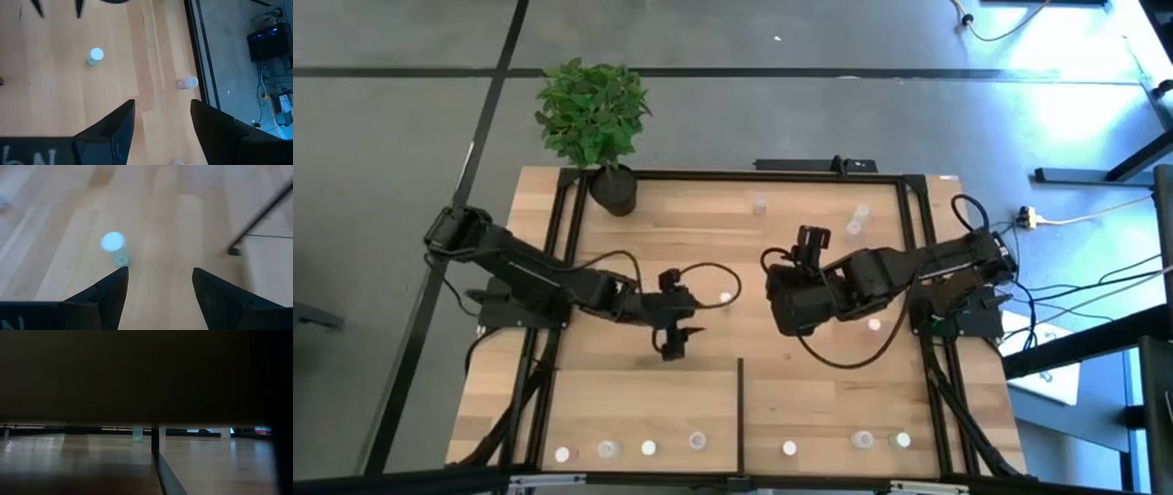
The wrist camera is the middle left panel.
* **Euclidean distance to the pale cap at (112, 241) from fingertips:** 8.8 cm.
